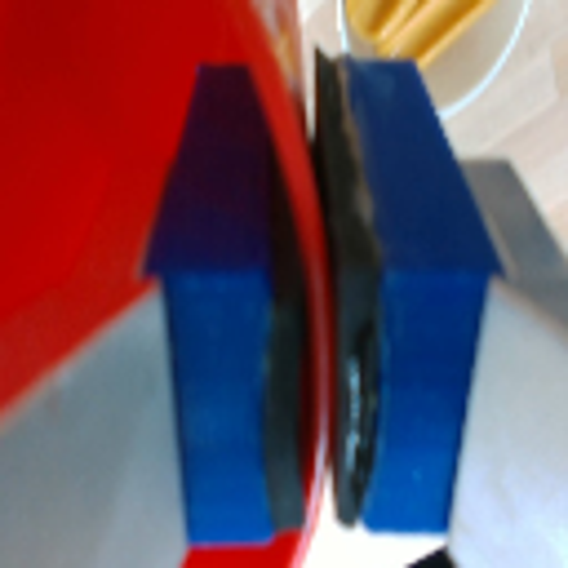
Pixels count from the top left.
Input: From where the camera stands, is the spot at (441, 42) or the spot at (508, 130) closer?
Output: the spot at (441, 42)
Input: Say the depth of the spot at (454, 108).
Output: 0.33 m
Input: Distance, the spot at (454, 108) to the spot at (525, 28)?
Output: 0.08 m
